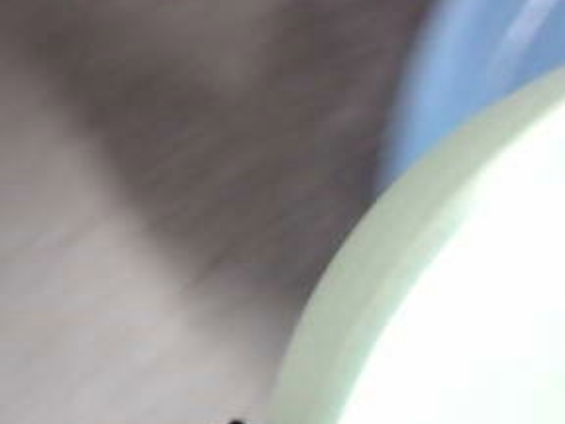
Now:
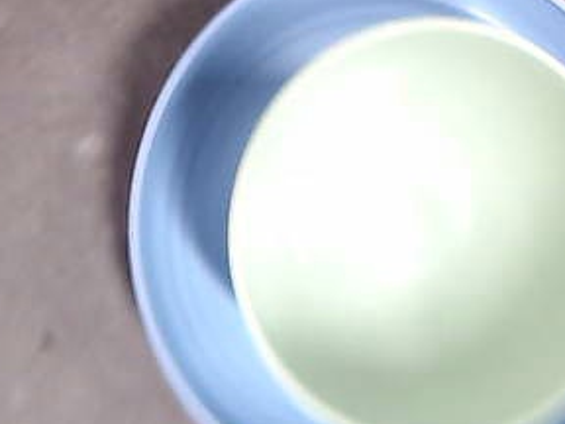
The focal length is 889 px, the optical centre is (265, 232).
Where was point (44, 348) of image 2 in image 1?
[196, 286]
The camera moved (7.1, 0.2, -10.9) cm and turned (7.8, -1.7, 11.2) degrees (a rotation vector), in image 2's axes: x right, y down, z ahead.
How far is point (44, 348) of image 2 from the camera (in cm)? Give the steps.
In image 1: (196, 286)
Lens distortion: small
Without the rotation = (196, 286) rotated by (-7.8, 1.7, -11.2) degrees = (245, 418)
Disparity in x = 245 − 44 = 201 px
Pixels from centre = 245 − 265 = -20 px
Depth = (focal length × move right − pixels from centre × move ahead) / disparity = (889 × 7.1 − (-20) × (-10.9)) / 201 = (6311.9 − 218) / 201 = 6093.9 / 201 = 30.3 cm
